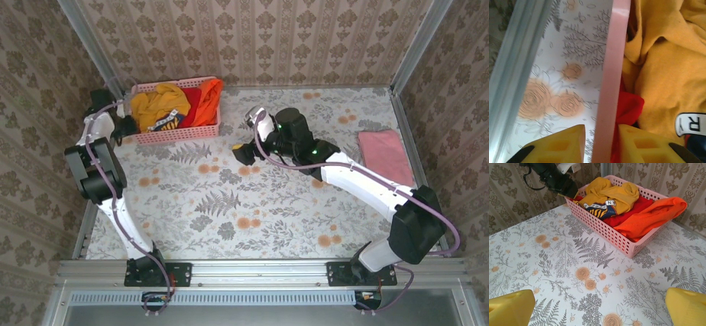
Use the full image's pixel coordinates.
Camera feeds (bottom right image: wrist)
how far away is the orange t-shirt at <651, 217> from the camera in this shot Roughly 13.6 in.
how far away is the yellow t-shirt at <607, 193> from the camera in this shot Roughly 18.5 in.
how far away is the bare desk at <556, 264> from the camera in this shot Roughly 15.8 in.
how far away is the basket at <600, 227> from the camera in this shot Roughly 16.4 in.
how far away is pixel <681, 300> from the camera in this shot Roughly 3.1 in.
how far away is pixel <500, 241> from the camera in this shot Roughly 18.8 in.
